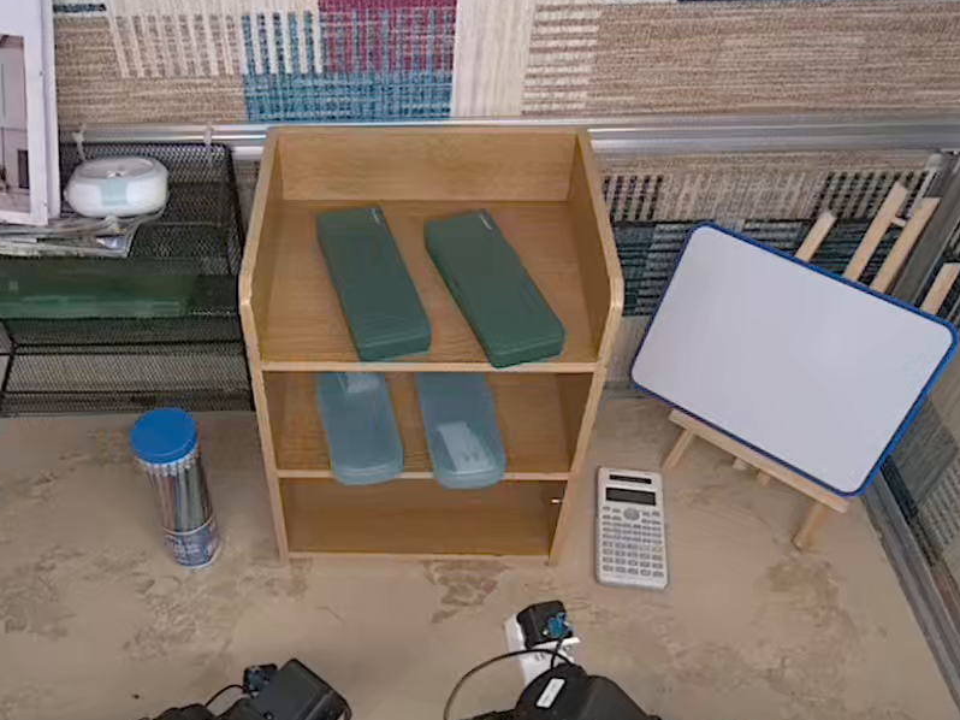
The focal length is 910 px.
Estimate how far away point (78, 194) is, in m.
0.893
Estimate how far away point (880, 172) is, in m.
1.025
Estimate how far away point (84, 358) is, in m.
1.208
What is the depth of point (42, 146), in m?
0.828
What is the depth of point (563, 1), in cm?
87.0
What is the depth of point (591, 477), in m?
1.134
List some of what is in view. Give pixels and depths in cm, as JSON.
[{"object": "wooden three-tier shelf", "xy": [440, 308], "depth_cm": 86.9}, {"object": "white round device", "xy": [112, 186], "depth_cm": 87.6}, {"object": "blue-lid metal canister", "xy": [164, 442], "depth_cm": 92.0}, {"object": "blue-framed whiteboard", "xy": [830, 373], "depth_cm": 94.4}, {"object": "black wire rack", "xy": [16, 364], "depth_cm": 118.6}, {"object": "wooden easel", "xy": [936, 284], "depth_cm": 90.9}]
